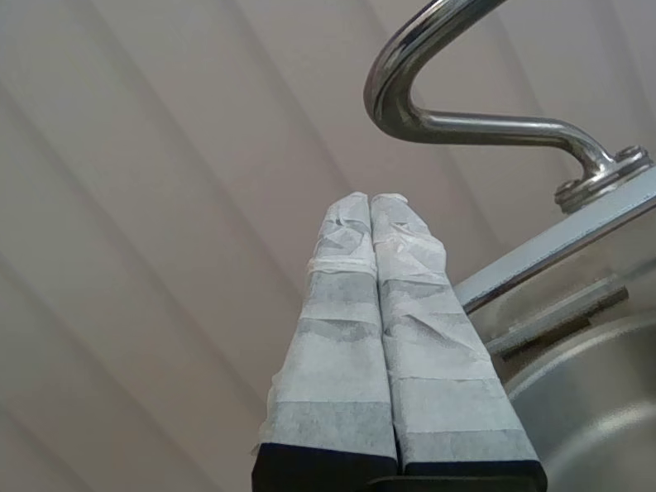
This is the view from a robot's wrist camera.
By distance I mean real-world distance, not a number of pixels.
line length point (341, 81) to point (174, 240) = 151 millimetres
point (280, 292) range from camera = 398 millimetres
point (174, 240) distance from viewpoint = 360 millimetres
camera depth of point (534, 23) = 344 millimetres
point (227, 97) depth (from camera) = 331 millimetres
